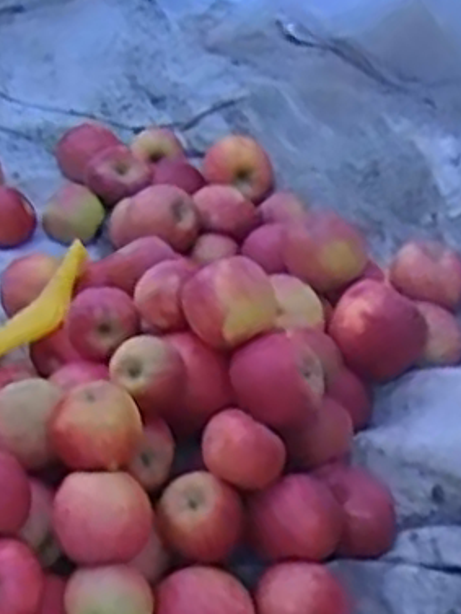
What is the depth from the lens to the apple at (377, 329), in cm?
90.0
